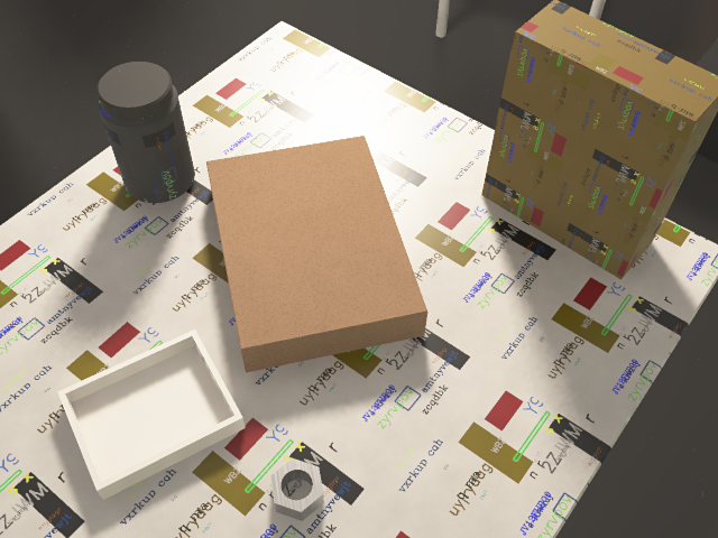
Q1. What depth does the camera see the box located at (312, 253) at in metres? Digits only.
A1. 0.729

Q2. I need to know: is the point at (89, 451) over 1.4 m from the camera? Write 1 for yes and 0 for no.
A2. 0

Q3. i need the depth for the tray located at (149, 413)
(Unit: metres) Digits only.
A3. 0.673

Q4. hey which is further back, the nut located at (297, 473) or the point at (187, 49)
A4. point at (187, 49)

